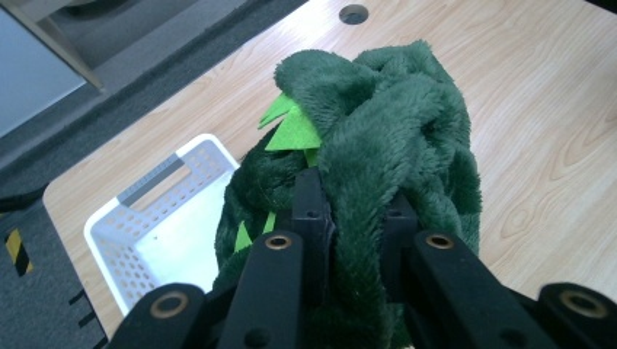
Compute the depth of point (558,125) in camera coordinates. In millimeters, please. About 401mm
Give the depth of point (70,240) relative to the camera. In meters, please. About 0.413m
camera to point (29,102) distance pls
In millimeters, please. About 1204mm
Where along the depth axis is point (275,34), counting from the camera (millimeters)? About 526mm
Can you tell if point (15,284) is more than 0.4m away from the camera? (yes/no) Yes
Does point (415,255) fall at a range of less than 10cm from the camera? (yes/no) Yes
